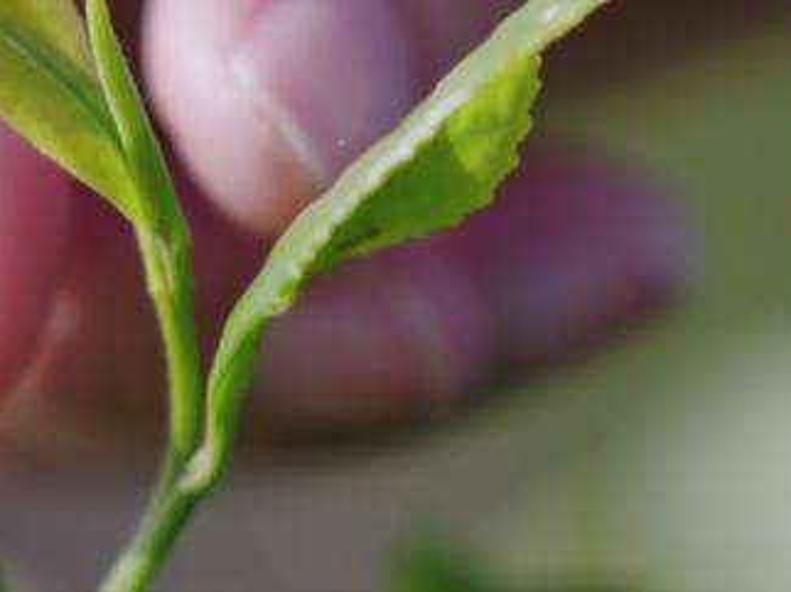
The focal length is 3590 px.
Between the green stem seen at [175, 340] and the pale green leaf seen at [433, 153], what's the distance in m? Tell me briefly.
Somewhere around 0.020 meters.
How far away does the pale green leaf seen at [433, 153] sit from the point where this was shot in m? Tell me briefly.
The depth is 0.188 meters.
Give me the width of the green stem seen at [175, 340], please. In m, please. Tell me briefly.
That'd be about 0.002 meters.
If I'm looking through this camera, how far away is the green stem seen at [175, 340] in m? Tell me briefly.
Roughly 0.198 meters from the viewpoint.
